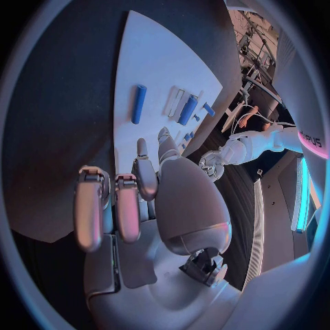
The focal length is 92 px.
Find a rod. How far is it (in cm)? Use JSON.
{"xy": [139, 103], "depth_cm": 11.7}
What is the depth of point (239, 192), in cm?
140.2
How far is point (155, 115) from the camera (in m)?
0.18
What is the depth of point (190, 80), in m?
0.16
